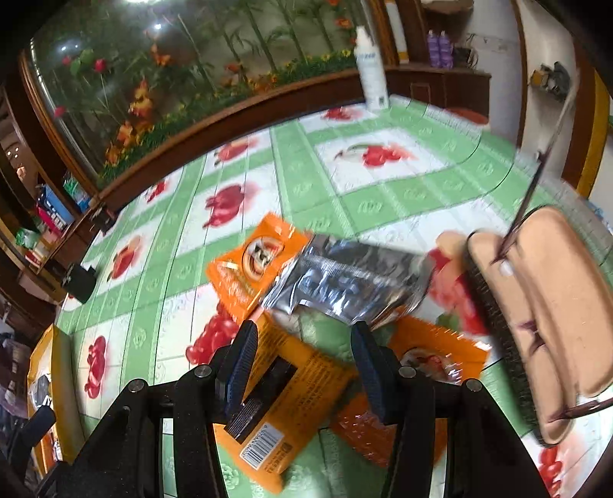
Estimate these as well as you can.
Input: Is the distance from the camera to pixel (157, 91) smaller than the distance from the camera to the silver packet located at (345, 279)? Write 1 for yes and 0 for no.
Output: 0
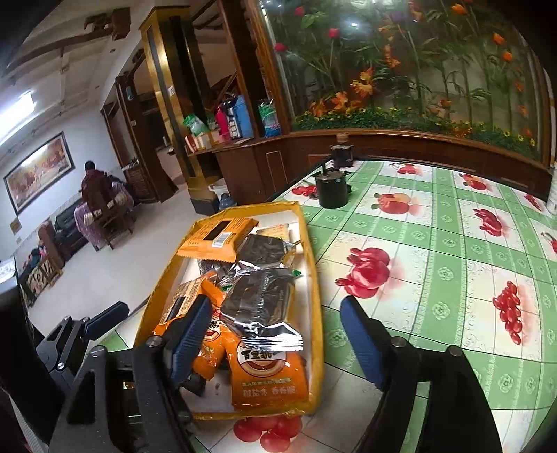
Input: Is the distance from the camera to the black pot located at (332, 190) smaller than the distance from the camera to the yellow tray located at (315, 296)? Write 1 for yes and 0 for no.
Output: 0
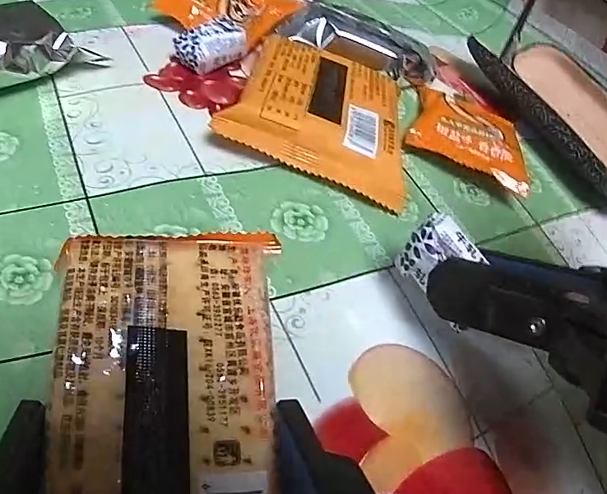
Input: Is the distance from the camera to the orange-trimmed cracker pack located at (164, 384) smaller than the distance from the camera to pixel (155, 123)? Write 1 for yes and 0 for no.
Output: 1
